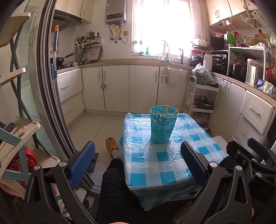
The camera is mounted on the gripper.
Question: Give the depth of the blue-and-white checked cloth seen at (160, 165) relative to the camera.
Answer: Close to 38.4 centimeters.

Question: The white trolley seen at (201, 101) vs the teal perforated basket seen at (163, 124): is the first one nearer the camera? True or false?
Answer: False.

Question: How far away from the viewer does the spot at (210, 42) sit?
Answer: Roughly 98.6 centimeters from the viewpoint.

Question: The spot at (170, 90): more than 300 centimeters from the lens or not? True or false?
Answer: False.

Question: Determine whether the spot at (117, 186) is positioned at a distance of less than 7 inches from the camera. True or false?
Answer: False.

